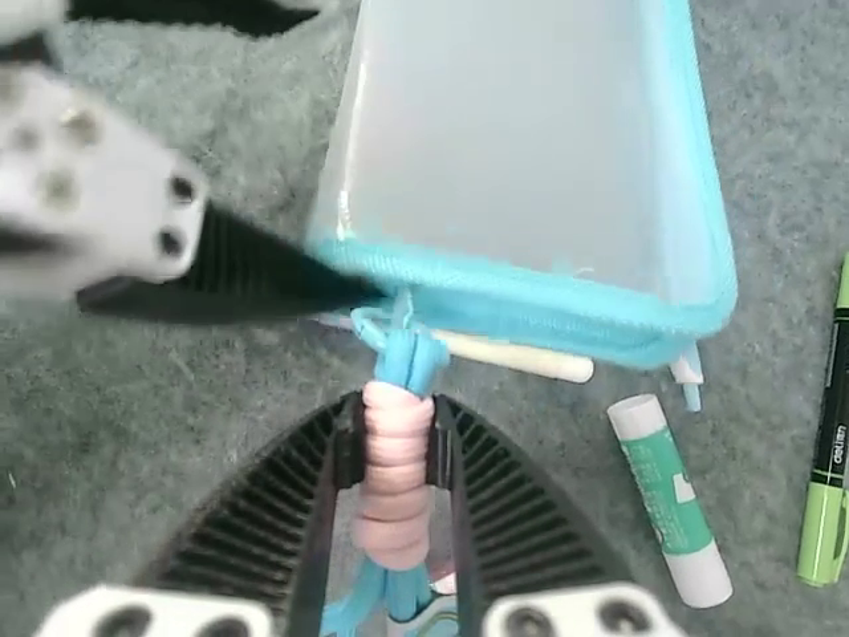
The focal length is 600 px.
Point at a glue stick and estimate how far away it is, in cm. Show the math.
Position in the image: (670, 498)
Edges: (646, 512), (695, 492)
Size in the image = sqrt((695 - 646)^2 + (512 - 492)^2) = 53 px
Actual size ≈ 2.0 cm
Depth = focal length * actual size / size in the image = 600 * 2.0 / 53 = 22.6 cm
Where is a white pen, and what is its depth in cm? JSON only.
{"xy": [518, 356], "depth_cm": 23.5}
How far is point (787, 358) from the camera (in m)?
0.26
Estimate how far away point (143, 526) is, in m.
0.22
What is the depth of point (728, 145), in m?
0.26
